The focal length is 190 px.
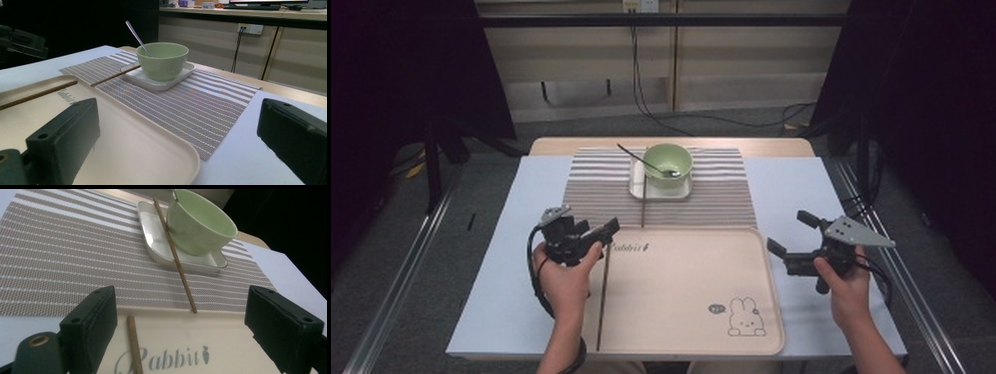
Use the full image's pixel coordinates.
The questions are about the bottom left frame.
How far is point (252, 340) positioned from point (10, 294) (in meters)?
0.270

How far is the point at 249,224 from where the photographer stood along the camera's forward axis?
140.3 centimetres

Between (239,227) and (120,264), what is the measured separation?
1.417 m

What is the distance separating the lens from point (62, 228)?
231mm

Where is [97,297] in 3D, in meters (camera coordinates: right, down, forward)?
(-0.030, 0.007, 0.083)

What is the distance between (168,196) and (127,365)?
1.631m

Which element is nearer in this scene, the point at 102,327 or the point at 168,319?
the point at 102,327

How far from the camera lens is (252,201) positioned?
4.230 ft

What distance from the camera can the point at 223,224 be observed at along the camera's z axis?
330 mm

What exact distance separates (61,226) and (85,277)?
0.085 m

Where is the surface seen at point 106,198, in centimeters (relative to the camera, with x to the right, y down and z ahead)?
(-9.9, -14.2, 32.1)

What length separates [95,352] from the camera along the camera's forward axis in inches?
2.80

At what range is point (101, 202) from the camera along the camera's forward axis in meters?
0.308

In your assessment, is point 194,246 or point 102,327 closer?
point 102,327

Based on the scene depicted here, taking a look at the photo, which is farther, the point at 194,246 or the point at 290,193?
the point at 290,193

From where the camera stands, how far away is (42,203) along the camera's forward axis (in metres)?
0.246

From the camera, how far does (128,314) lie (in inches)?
7.16
